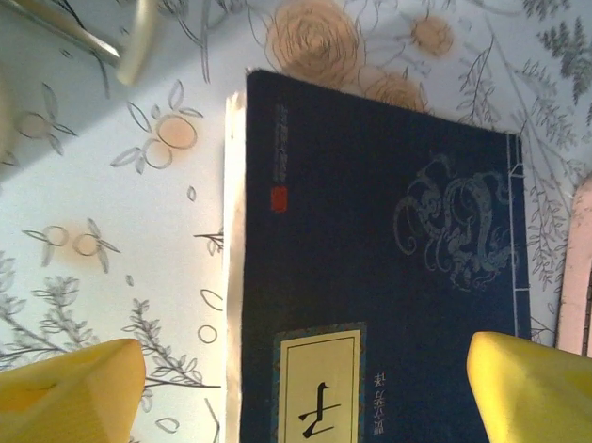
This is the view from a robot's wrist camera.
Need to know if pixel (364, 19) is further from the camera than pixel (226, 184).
yes
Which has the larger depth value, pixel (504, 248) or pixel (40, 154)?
Pixel (504, 248) is further.
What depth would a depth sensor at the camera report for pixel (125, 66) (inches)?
Its depth is about 4.7 inches.
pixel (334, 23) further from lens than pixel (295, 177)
yes
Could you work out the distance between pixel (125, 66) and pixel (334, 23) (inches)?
3.2 inches or so.
